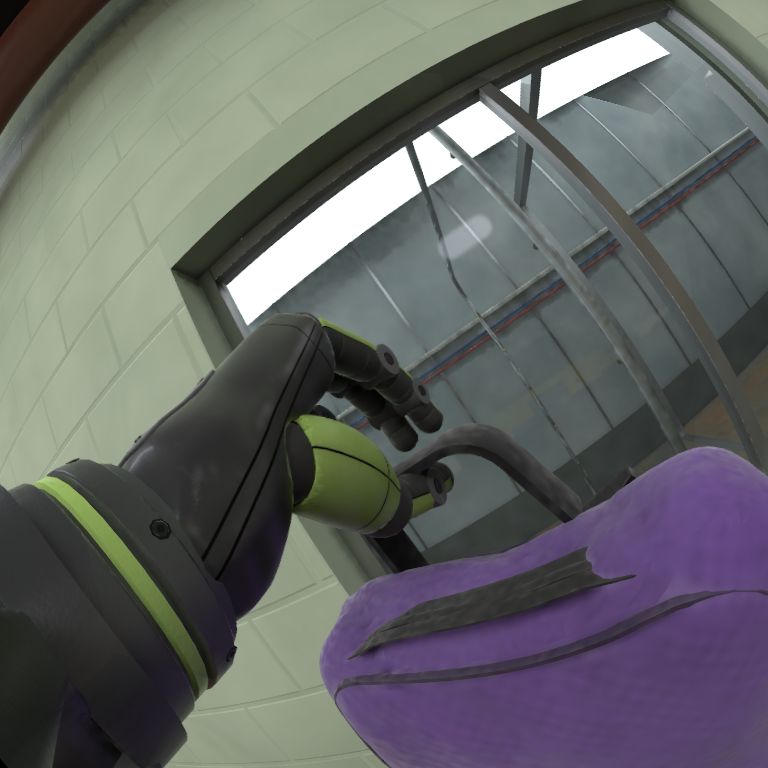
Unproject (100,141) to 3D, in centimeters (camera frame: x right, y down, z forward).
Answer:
(-93.6, -80.0, 90.2)

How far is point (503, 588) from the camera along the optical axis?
0.123 meters

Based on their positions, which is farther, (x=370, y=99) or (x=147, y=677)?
(x=370, y=99)

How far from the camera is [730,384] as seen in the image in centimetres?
55.0

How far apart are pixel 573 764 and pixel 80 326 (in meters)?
1.198

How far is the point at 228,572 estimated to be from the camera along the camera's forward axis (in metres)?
0.067

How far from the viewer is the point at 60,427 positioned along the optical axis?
33.63 inches

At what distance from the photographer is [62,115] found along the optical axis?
1046 millimetres

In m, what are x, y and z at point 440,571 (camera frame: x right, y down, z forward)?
(0.025, 0.083, 0.161)

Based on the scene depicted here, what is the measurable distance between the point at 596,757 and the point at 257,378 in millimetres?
171

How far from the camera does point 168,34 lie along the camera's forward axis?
2.889ft

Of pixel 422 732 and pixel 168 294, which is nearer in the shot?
pixel 422 732

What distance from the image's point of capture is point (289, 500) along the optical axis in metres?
0.088

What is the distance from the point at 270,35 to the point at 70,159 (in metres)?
0.865

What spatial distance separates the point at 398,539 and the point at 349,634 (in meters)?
0.054

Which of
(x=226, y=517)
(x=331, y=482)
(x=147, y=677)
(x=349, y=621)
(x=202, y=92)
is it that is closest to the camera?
(x=147, y=677)

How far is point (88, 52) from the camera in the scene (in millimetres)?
1084

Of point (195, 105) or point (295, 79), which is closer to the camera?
point (295, 79)

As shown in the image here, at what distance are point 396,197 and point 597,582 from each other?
15.467ft

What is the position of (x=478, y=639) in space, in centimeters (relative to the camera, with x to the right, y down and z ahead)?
(3.3, 8.9, 11.6)

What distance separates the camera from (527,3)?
573 millimetres

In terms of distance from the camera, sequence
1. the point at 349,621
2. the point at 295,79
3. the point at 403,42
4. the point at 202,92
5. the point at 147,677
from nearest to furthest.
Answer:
the point at 147,677 < the point at 349,621 < the point at 403,42 < the point at 295,79 < the point at 202,92

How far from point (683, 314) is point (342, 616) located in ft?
2.450
